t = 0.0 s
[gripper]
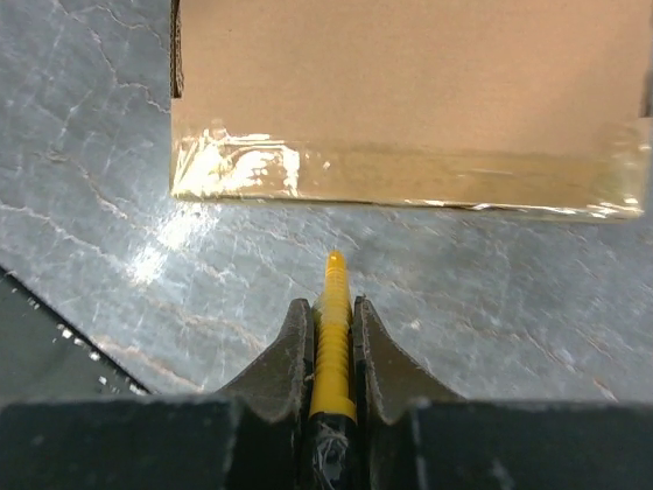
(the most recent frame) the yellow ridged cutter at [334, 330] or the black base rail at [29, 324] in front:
The yellow ridged cutter.
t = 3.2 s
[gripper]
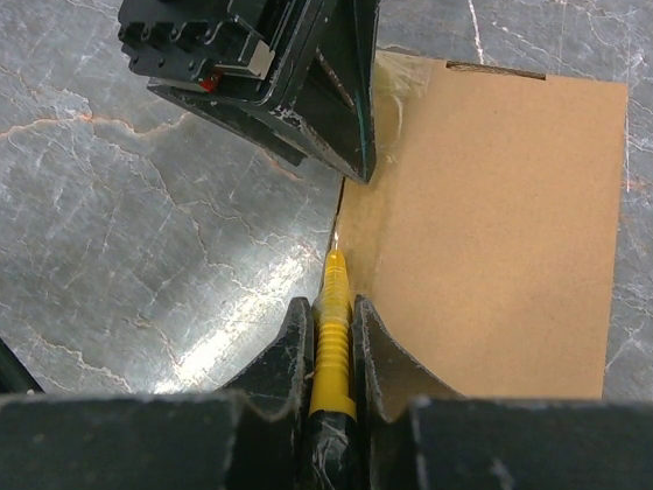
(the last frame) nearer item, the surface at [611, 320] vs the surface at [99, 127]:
The surface at [611, 320].
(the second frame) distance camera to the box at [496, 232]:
21.2 cm.
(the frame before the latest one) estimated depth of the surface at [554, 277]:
22.5 cm.
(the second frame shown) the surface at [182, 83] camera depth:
15.0 cm.
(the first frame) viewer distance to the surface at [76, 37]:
22.5 cm.
